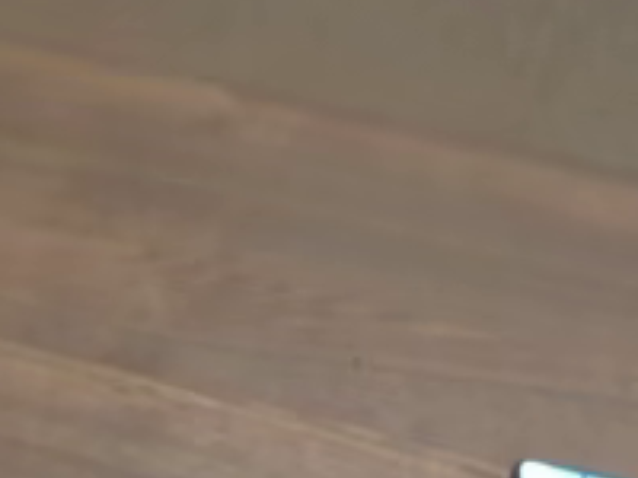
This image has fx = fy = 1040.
how far away is the point at (x=59, y=125) from the camera in this shot
81.2 cm.
Hey, which is nearer the camera, the point at (x=521, y=240) or the point at (x=164, y=259)?
The point at (x=164, y=259).
Report the depth value at the point at (x=464, y=364).
70.2 cm.
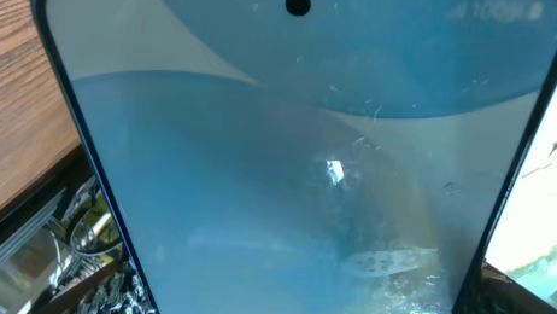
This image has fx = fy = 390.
how far away is the point at (x=181, y=83) from the camera in this shot
6.1 cm.
Hey, which is nearer the camera, the point at (x=81, y=198) or the point at (x=51, y=173)?
The point at (x=51, y=173).
Report the depth value at the point at (x=25, y=199).
32.2 cm.
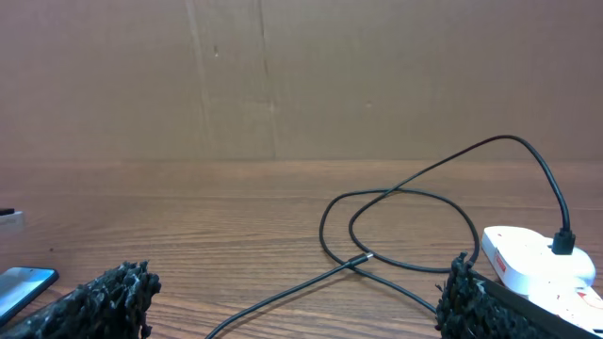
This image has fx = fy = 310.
how far away is the point at (x=304, y=291) from the camera in this shot
32.9 cm.
Hey, which is nearer the camera, the point at (x=505, y=198) or the point at (x=54, y=210)?
The point at (x=505, y=198).
Report the depth value at the point at (x=231, y=217).
47.2 cm.
